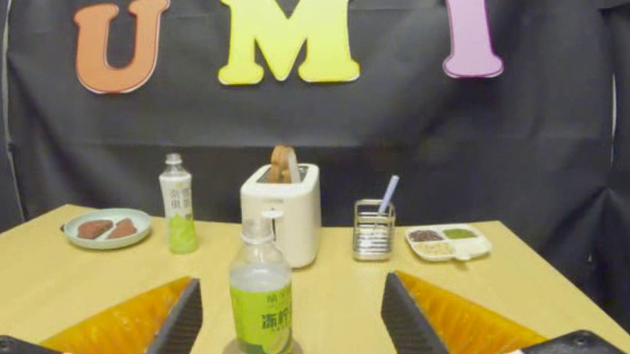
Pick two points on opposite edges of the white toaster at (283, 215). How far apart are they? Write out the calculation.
Real size ≈ 12.9 cm
Edge pixels: (242, 215), (320, 215)
Apparent size = 320 − 242 = 78 px
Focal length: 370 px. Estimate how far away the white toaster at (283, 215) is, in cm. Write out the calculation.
Distance from the camera = focal length × real size ÷ apparent size = 370 × 12.9 ÷ 78 = 61.2 cm
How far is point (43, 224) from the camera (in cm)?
69.2
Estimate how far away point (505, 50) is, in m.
0.78
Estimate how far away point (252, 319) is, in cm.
30.4
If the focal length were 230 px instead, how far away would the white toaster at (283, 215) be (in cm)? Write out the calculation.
Distance from the camera = focal length × real size ÷ apparent size = 230 × 12.9 ÷ 78 = 38.0 cm
